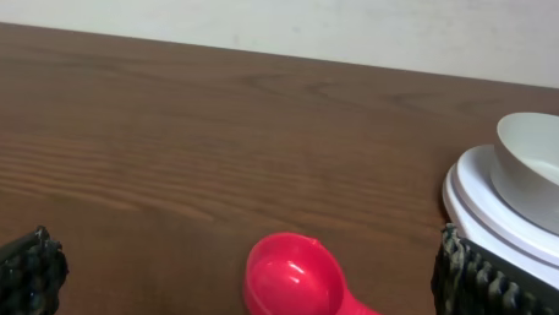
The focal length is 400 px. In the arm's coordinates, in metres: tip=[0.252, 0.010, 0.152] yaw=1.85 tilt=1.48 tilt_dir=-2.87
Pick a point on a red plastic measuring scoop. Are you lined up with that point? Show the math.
Red plastic measuring scoop: at (300, 299)
Spot straight below the gripper: below the image
Error right in the image: about 0.046 m
Error up in the image: about 0.098 m
Image right, in the arm's axes = (cos(yaw), sin(yaw)) = (cos(1.85), sin(1.85)) = (-0.276, 0.961)
Image up, in the arm's axes = (-sin(yaw), cos(yaw)) = (-0.961, -0.276)
Move = error right * image right + error up * image up = 0.046 * (-0.276, 0.961) + 0.098 * (-0.961, -0.276) = (-0.107, 0.017) m
Goal = tip + move = (0.252, 0.010) + (-0.107, 0.017) = (0.145, 0.027) m
Distance to move = sqrt((-0.107)^2 + 0.017^2) = 0.108 m
Lined up (within 0.02 m)? 0.108 >= 0.02, so no
